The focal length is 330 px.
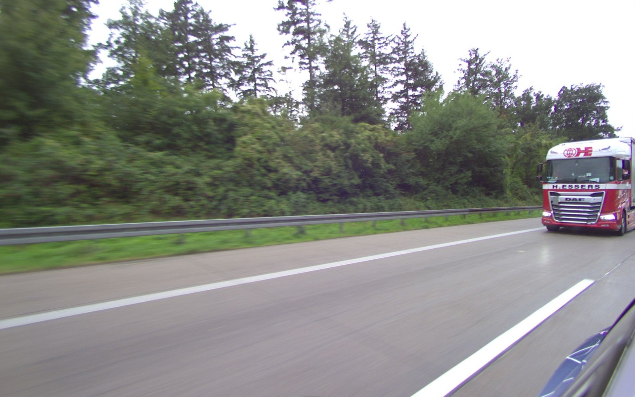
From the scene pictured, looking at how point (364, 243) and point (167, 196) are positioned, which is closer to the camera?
point (364, 243)

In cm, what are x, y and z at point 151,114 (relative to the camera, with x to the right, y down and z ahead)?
(-750, -357, 1524)

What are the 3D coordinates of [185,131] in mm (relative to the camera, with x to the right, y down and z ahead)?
(-5945, -2820, 15262)

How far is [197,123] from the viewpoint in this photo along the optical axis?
1588 cm

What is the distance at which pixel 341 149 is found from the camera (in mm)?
17728

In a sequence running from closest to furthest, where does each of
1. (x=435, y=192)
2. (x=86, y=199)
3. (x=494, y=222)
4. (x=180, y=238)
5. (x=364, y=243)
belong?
(x=180, y=238) → (x=364, y=243) → (x=86, y=199) → (x=494, y=222) → (x=435, y=192)

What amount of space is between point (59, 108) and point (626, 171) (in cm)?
2226

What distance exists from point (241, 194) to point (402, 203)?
10902mm

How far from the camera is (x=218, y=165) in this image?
14401mm

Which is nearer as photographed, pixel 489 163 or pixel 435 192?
pixel 435 192

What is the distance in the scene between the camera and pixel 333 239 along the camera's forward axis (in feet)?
35.6

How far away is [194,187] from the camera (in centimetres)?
1343

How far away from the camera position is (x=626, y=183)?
41.5 ft

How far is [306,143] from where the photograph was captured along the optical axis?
1837 cm

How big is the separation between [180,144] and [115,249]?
9974 millimetres

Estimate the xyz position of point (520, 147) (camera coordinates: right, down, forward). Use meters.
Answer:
(20.07, -4.38, 31.81)

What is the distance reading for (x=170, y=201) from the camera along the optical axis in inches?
472

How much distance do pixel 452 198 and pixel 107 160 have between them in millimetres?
22940

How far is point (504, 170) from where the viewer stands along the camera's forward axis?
30.6 metres

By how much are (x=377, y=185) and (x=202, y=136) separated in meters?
12.7

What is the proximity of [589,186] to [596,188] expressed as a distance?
22cm

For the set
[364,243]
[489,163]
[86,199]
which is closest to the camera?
[364,243]

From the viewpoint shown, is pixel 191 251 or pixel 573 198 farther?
pixel 573 198
